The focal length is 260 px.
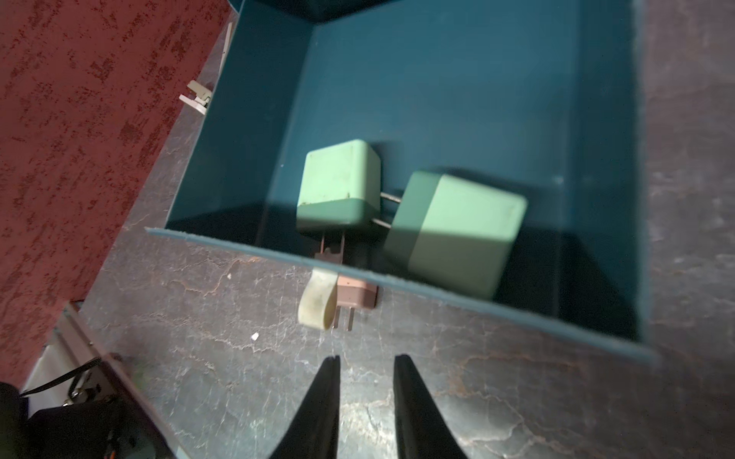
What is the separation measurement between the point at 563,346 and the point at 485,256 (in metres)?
0.11

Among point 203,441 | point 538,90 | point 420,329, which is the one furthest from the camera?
point 203,441

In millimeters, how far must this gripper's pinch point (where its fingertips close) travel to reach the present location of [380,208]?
74

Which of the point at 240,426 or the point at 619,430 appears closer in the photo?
the point at 619,430

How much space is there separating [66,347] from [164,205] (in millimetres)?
265

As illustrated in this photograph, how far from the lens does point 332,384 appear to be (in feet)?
0.26

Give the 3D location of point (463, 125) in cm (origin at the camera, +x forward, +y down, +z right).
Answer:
(13.4, -4.9, 5.2)

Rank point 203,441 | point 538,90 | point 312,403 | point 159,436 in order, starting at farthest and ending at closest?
1. point 159,436
2. point 203,441
3. point 538,90
4. point 312,403

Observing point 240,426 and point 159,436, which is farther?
point 159,436

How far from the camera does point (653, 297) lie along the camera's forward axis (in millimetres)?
140

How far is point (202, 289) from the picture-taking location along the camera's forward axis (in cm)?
31.0

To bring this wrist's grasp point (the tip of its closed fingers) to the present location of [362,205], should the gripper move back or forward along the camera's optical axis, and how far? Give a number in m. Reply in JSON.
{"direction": "forward", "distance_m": 0.030}

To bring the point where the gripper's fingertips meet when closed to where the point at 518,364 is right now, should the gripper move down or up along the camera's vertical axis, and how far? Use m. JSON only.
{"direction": "down", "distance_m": 0.028}

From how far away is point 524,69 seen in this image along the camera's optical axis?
12.7cm

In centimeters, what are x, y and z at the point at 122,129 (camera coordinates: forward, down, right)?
(49.9, -17.3, -46.7)

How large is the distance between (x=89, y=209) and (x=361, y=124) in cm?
59.6

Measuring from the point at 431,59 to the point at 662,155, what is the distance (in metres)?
0.15

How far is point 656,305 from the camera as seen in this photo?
0.14 meters

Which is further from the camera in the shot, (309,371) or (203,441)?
(203,441)

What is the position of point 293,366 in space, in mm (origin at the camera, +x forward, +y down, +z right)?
(223, 114, -60)

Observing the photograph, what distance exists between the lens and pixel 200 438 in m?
0.24

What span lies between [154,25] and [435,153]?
0.68 m

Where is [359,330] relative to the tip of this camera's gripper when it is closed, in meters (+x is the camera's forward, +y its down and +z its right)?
(0.112, 0.028, -0.004)

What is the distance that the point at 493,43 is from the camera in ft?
0.45

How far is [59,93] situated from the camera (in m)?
0.43

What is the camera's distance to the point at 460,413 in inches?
6.34

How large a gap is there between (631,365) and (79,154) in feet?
2.44
